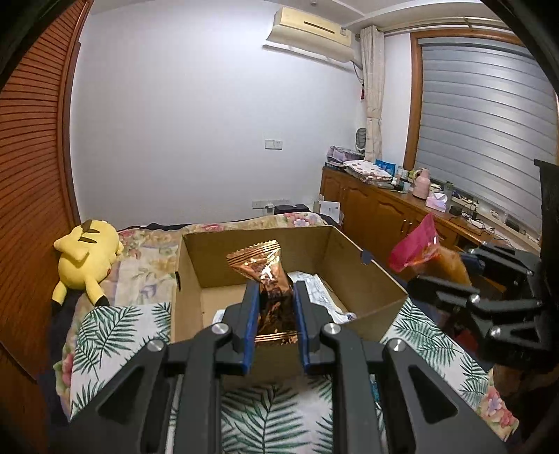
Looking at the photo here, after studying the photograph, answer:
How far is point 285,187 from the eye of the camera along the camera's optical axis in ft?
7.18

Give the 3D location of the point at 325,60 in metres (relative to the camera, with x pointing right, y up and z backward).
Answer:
(0.499, 1.782, -1.657)

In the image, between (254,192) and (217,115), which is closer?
(217,115)

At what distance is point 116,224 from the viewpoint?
161.8 cm

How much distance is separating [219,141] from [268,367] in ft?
6.04

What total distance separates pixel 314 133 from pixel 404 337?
2.09 m

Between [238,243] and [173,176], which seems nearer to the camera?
[238,243]

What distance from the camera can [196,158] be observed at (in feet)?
5.58

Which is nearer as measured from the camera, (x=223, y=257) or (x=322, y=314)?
(x=322, y=314)

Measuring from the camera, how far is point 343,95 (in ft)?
6.27

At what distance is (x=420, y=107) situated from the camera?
4.531 ft

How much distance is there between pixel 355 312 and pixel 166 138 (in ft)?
5.98

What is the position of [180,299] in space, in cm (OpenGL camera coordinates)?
(-12.2, -8.4, -24.1)

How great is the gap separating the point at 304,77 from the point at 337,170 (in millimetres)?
1011

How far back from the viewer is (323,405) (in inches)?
8.55

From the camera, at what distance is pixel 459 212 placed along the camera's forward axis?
1.19m

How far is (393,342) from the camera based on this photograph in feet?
0.21
